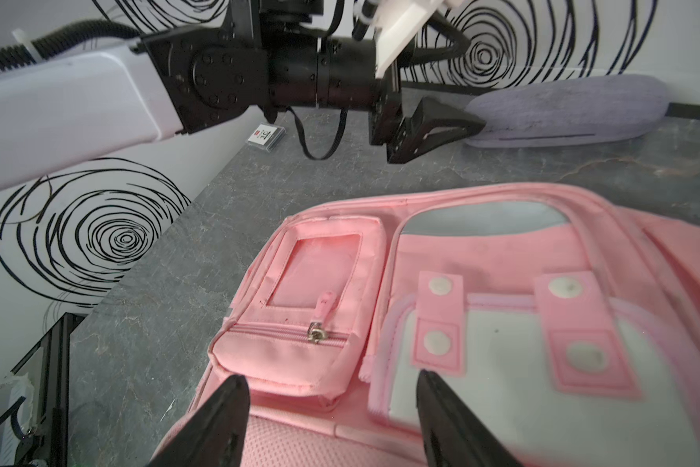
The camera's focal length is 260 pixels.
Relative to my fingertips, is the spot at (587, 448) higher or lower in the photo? lower
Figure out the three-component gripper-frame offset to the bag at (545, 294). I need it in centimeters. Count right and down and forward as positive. +11.1, -0.2, +4.5
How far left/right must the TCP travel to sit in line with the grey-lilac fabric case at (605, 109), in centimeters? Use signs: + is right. +24.7
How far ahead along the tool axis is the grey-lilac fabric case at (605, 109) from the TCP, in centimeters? 19.1
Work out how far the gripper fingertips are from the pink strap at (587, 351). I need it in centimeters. 11.1
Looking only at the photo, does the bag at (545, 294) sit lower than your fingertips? no
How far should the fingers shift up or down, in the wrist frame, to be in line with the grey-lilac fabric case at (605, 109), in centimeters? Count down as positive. -7.5
